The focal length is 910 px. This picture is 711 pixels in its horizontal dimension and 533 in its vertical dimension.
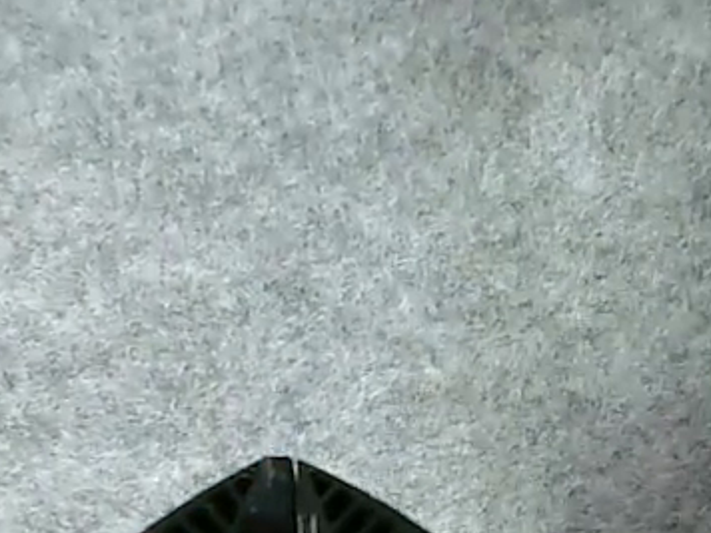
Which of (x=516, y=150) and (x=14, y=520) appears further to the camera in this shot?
(x=14, y=520)

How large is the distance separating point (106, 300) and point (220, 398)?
35 mm

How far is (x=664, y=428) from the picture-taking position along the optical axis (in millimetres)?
221

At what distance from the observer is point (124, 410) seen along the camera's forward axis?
0.689ft

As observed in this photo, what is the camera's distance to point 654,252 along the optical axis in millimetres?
199

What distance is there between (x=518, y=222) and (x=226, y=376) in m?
0.074

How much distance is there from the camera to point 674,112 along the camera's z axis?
0.185 meters

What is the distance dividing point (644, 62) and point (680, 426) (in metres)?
0.091

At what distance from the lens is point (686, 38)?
0.585 feet

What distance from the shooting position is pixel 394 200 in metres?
0.190

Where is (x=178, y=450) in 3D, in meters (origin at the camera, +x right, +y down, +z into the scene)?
(-0.043, 0.044, 0.216)

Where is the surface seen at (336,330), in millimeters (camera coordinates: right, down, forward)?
(-4, 14, 203)

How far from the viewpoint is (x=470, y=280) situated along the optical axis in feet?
0.655

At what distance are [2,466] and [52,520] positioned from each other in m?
0.020

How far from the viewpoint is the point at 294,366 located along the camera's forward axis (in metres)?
0.207

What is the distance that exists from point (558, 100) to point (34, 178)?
0.105 m

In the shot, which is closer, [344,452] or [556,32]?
[556,32]

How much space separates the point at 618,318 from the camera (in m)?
0.206

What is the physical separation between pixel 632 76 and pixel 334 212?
6.4cm

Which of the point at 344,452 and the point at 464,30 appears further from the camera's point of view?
the point at 344,452

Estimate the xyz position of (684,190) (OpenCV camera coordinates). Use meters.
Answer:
(0.068, -0.016, 0.193)
